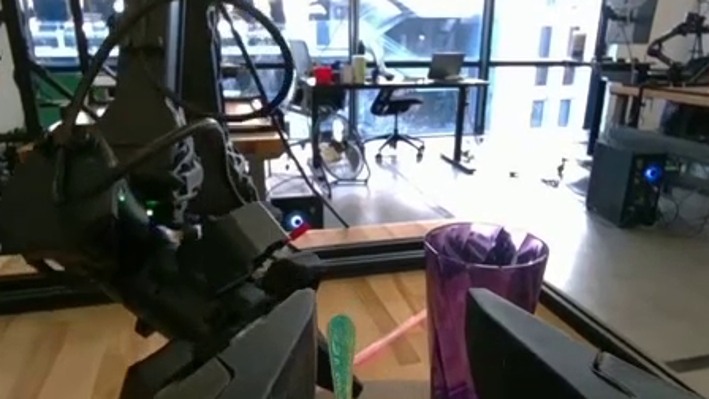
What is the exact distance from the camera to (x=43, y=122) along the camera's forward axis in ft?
5.345

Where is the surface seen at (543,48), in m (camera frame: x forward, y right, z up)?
(4.790, 1.737, 1.385)

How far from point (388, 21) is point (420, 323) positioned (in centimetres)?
422.4

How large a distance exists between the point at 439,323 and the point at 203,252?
177mm

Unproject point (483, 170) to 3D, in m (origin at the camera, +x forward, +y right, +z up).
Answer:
(4.463, 1.112, 0.249)

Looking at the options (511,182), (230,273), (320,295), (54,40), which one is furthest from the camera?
(511,182)

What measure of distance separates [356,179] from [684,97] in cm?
223.1

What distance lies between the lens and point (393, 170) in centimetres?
450.2

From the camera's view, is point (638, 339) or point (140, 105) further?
point (638, 339)

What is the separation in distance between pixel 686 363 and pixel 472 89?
3277 mm

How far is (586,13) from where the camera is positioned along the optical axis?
4.768m

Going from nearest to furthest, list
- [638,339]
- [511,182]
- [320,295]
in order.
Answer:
[320,295] < [638,339] < [511,182]

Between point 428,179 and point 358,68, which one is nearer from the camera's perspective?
point 358,68

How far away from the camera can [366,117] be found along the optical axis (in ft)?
14.947

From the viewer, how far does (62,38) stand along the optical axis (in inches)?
132.70

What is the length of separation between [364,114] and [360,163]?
2.143ft

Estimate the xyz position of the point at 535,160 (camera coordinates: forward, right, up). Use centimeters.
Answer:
(453.8, 159.1, 33.7)

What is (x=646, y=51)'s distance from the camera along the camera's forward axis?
11.902ft

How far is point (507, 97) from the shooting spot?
4851mm

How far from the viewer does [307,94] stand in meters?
3.816

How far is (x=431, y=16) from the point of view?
4.538 metres

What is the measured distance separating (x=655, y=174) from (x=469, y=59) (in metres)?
2.038

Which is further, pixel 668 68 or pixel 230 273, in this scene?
pixel 668 68
